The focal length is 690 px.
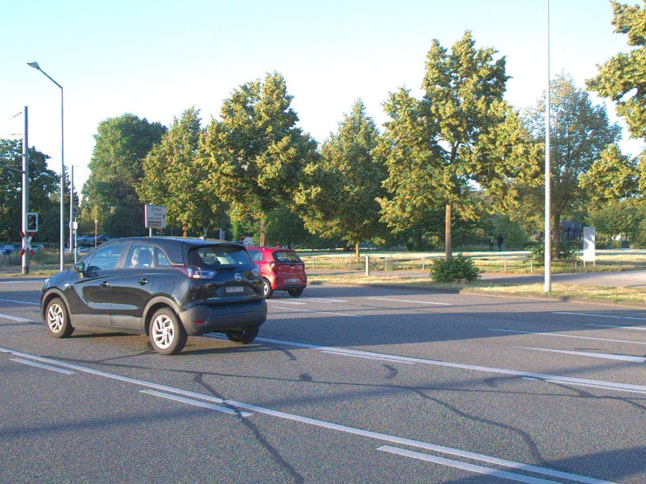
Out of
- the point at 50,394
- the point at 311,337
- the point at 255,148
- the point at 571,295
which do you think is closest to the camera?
the point at 50,394

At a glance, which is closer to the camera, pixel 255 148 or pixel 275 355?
pixel 275 355

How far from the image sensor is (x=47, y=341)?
35.0ft

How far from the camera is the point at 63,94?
36.8 metres

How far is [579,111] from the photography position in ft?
103

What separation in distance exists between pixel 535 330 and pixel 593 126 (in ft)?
74.5

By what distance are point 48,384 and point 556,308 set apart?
537 inches

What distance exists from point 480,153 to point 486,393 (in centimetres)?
1909

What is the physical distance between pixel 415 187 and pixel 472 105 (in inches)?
153

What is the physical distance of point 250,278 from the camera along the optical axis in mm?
9353

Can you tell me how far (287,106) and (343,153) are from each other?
6215 millimetres

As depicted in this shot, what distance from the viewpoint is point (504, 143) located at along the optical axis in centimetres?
2491

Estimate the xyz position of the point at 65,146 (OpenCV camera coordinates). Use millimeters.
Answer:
(-13867, -4889, 36944)

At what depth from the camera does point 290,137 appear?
3206cm

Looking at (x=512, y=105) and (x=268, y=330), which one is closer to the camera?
(x=268, y=330)

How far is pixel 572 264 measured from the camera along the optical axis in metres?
33.3

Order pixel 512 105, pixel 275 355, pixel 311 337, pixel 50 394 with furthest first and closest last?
pixel 512 105 → pixel 311 337 → pixel 275 355 → pixel 50 394

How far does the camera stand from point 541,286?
24.8 metres

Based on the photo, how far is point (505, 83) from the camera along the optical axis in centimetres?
2755

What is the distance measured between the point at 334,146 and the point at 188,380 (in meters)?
33.3

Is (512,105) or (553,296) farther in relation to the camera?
(512,105)

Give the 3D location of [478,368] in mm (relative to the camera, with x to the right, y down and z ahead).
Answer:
(1995, 1543, 8874)

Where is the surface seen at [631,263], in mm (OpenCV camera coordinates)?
(16116, 1060, 36197)
